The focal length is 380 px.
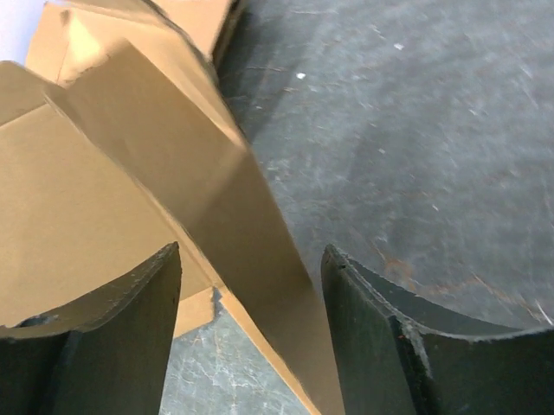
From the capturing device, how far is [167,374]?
33.5 cm

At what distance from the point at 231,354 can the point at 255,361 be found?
26 millimetres

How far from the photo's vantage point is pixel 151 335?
0.10 meters

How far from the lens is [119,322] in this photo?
0.257 feet

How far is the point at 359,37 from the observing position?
345 millimetres

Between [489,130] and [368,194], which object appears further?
[368,194]

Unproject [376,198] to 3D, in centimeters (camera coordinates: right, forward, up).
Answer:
(7.2, 27.5, 0.7)

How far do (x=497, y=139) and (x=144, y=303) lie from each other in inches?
9.24

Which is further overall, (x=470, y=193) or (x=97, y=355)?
(x=470, y=193)

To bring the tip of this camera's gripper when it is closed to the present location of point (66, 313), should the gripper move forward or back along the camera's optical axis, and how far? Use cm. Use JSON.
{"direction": "back", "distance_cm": 7.1}

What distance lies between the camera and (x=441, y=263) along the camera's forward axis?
23.3 centimetres

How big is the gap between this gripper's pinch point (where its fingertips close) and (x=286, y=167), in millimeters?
199

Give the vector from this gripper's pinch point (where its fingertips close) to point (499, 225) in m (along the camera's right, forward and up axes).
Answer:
(0.139, 0.073, 0.007)

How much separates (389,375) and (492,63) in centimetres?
25.8

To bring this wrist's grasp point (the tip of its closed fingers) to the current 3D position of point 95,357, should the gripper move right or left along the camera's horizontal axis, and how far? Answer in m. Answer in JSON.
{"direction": "left", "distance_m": 0.022}

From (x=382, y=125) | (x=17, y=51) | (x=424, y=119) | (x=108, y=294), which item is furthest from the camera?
(x=17, y=51)

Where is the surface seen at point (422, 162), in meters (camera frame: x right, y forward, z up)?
(0.100, 0.264, 0.031)

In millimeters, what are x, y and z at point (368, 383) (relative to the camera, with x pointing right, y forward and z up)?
(21, 89, -41)

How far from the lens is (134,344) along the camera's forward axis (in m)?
0.09

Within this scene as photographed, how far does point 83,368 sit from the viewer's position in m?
0.06

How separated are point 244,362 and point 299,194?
142mm

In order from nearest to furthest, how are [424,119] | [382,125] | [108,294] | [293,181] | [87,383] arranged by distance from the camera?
1. [87,383]
2. [108,294]
3. [424,119]
4. [382,125]
5. [293,181]

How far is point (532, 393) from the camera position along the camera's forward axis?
4.3cm

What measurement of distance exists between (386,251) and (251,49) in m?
0.31

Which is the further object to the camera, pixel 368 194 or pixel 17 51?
pixel 17 51

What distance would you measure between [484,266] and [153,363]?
19.1 centimetres

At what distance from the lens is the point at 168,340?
12.0cm
